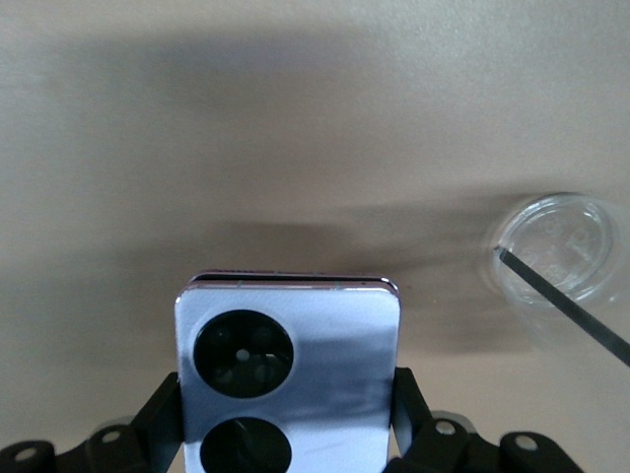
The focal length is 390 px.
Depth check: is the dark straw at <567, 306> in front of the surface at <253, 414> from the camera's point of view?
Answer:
nope
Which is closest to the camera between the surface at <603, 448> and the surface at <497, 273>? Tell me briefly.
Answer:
That's the surface at <497, 273>.
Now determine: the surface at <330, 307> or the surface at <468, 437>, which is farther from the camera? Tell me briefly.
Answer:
The surface at <330, 307> is the farther one.
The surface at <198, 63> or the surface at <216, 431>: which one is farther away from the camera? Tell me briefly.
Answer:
The surface at <198, 63> is deeper.
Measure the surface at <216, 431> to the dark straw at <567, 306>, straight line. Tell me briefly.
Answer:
It comes to 17.9 cm.
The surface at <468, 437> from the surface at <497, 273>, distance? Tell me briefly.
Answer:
roughly 11.4 cm
